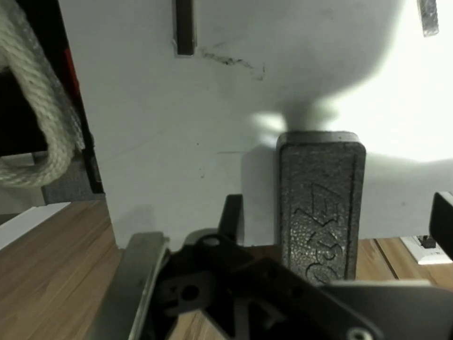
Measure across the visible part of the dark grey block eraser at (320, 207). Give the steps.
Real size ≈ 5.2 cm
Opposite edges: (277, 207), (360, 208)
Size in pixels = √((360 − 277)² + (208 − 207)²) = 83 px
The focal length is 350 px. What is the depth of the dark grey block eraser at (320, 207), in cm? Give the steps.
Distance from the camera = focal length × real size / size in pixels = 350 × 5.2 / 83 = 21.9 cm
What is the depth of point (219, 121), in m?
0.223
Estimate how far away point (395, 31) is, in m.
0.205
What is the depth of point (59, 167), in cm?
26.5
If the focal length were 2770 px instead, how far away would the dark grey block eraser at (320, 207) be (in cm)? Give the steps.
Distance from the camera = focal length × real size / size in pixels = 2770 × 5.2 / 83 = 173.5 cm
